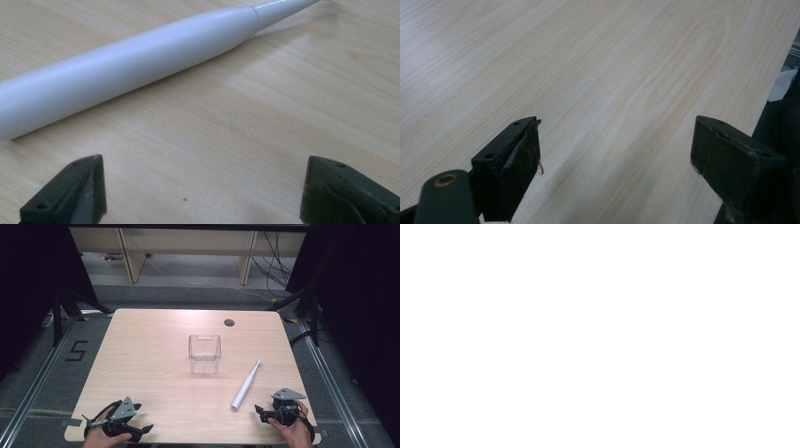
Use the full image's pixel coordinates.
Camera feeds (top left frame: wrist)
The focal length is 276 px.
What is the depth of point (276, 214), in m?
0.124
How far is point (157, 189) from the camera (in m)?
0.128
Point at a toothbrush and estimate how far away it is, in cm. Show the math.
Location: (119, 67)
Opposite edges: (140, 35), (156, 80)
Size in the image = sqrt((156 - 140)**2 + (80 - 35)**2) = 48 px
Real size ~ 2.4 cm
Distance from the camera = focal length * real size / size in the image = 276 * 2.4 / 48 = 13.8 cm
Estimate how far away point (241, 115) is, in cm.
14.8
